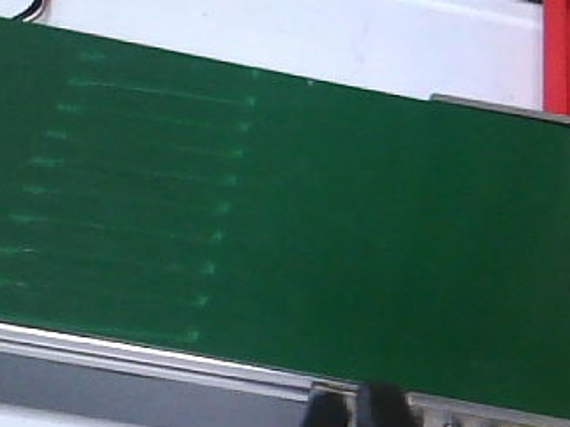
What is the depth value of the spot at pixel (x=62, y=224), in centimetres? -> About 34.2 centimetres from the camera.
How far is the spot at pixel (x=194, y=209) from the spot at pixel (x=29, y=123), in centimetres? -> Best guess: 8.0 centimetres.
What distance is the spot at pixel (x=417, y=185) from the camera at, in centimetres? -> The spot at pixel (x=417, y=185) sits about 36.9 centimetres away.
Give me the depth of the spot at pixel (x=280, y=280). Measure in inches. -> About 13.2 inches from the camera.
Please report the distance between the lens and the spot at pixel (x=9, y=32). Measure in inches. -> Around 15.6 inches.
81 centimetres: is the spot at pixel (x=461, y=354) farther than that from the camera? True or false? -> false
